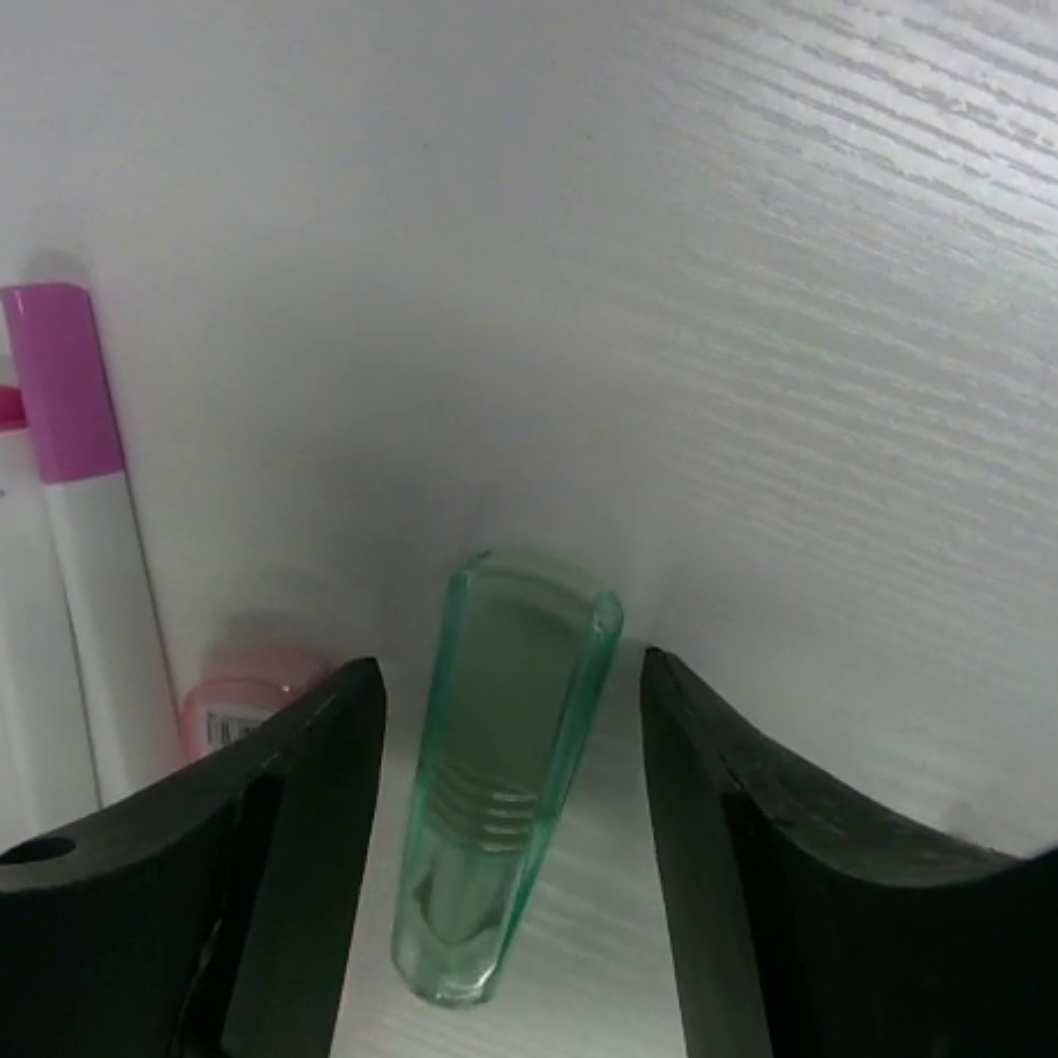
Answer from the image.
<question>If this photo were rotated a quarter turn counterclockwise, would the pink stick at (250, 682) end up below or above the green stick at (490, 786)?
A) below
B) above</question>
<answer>A</answer>
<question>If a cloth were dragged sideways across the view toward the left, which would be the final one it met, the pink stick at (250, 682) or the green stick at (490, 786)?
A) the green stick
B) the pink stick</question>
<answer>B</answer>
